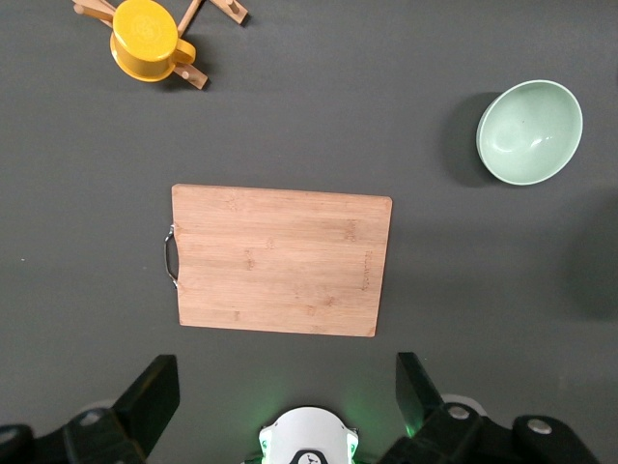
| sideways offset of the wooden cutting board seen at (273, 260) from fingertips | Left: 5.1 cm |
| the wooden cutting board seen at (273, 260) forward separation from the fingertips along the tool axis | 43.0 cm |
